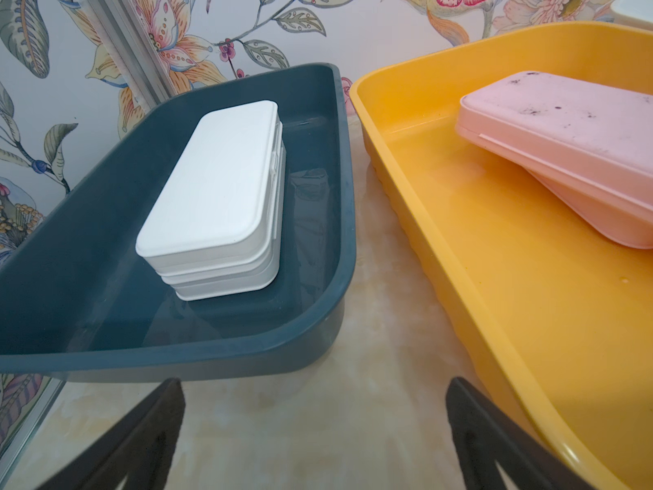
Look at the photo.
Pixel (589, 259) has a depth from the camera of 0.190 m.
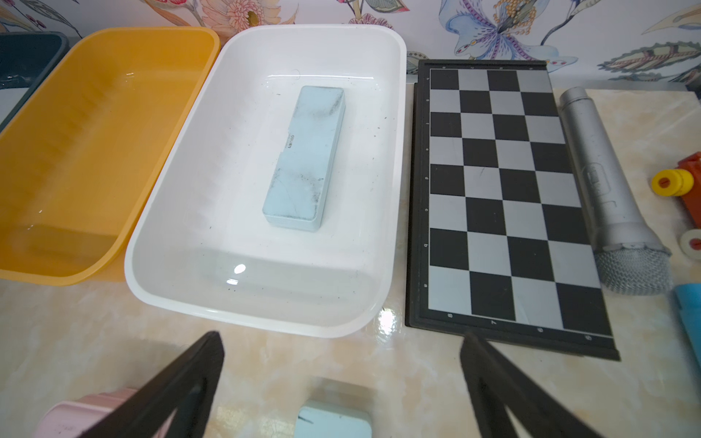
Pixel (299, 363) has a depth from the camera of 0.246 m.
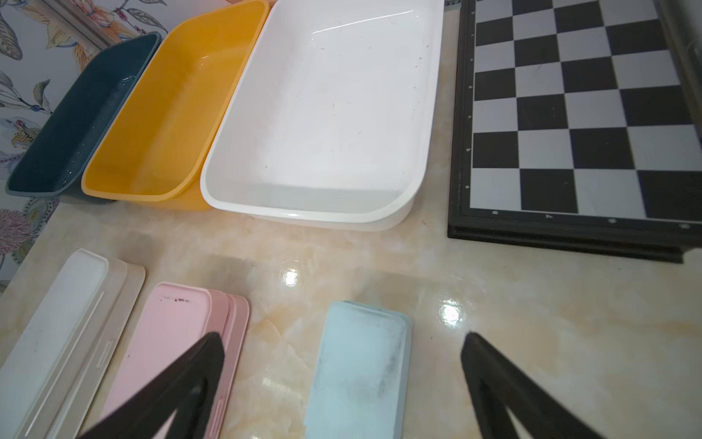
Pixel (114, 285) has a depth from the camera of 0.313 m.
